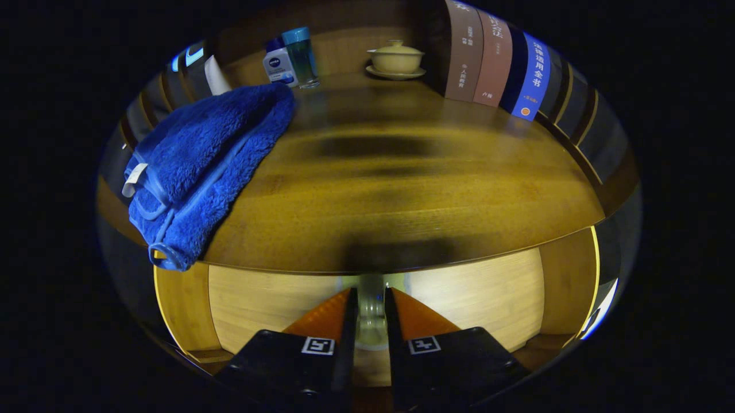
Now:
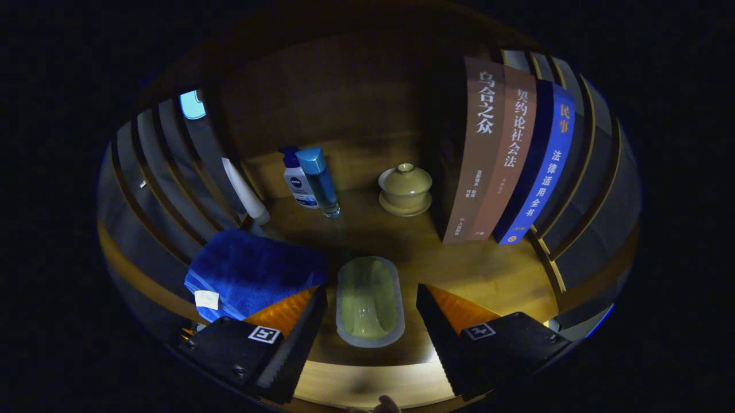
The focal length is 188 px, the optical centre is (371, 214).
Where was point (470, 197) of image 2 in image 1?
[468, 44]
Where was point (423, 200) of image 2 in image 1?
[417, 65]
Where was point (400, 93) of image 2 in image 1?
out of view
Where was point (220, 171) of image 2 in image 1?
[200, 74]
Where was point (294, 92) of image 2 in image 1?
out of view
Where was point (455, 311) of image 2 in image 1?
on the gripper
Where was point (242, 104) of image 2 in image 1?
out of view
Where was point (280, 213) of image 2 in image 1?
hidden
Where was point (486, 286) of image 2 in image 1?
[514, 143]
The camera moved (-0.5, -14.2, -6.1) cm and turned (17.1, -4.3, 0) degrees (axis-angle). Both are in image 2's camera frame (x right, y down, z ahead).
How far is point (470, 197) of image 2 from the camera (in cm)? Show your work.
Match in image 1: (468, 44)
Lens distortion: too large to triangulate
Depth by eye ≈ 18.5 cm
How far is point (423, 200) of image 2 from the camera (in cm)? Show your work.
Match in image 1: (417, 65)
Lens distortion: too large to triangulate
Depth by eye ≈ 28.2 cm
